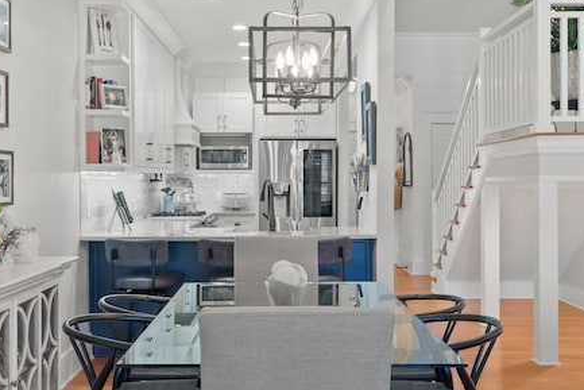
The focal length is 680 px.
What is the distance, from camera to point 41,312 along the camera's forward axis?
3.09m

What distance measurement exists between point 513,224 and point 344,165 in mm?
2408

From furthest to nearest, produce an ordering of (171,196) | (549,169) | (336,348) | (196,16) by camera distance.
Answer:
(171,196)
(196,16)
(549,169)
(336,348)

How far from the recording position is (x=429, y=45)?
9.00 m

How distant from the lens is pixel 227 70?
8.72 m

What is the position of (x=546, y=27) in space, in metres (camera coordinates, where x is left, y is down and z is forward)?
(-1.76, -1.16, 4.69)

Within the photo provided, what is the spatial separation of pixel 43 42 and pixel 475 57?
643 cm

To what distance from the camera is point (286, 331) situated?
1.62 metres

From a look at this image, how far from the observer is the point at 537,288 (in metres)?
4.86

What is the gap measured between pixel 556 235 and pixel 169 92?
161 inches

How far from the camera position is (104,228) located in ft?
18.1

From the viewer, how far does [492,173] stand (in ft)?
18.9

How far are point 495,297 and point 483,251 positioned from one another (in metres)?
0.41

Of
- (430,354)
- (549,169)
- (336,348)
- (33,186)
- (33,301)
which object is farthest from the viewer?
(549,169)

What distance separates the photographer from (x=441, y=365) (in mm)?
2033

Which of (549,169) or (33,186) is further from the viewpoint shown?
(549,169)

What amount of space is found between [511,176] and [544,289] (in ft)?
3.08

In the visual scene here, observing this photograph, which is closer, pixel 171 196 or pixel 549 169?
pixel 549 169

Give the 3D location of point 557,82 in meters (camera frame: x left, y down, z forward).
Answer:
(-2.28, -0.96, 5.82)

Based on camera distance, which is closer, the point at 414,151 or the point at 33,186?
the point at 33,186

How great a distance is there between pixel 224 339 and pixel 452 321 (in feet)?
5.30

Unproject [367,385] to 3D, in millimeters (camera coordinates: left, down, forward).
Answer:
(-187, 471, 1681)

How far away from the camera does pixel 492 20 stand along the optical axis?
29.4ft
